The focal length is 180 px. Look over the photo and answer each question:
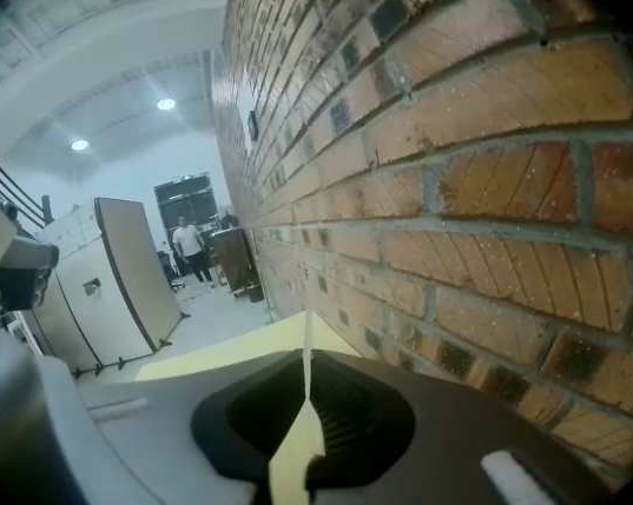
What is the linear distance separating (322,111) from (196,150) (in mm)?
5932

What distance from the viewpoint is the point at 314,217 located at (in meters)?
0.38

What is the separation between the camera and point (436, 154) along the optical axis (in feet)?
0.42

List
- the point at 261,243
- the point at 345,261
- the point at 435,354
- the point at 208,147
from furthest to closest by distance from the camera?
1. the point at 208,147
2. the point at 261,243
3. the point at 345,261
4. the point at 435,354

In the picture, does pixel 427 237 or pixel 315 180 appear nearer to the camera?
pixel 427 237

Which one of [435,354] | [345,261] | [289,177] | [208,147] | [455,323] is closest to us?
[455,323]

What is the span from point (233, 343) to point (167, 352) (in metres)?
2.00

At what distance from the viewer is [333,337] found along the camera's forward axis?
0.44m

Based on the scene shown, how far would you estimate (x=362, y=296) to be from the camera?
29.8 centimetres

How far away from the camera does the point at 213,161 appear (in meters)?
4.55

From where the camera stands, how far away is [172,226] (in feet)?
14.04

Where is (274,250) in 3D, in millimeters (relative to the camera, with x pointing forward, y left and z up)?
(896, 218, 13)

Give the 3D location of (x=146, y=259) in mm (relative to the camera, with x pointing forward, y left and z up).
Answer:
(1766, 2213, -65)

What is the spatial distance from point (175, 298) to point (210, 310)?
593mm

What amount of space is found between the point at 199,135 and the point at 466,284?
6.35 meters

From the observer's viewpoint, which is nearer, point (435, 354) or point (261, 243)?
point (435, 354)

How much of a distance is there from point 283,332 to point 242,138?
0.98 metres

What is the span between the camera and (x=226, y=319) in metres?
2.12

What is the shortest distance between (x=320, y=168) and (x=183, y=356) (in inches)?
24.92

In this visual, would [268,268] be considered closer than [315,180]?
No

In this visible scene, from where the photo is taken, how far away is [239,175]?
133.4 cm

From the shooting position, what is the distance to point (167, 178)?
151.44 inches

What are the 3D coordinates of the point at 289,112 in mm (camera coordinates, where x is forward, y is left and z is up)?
(325, 55, 301)
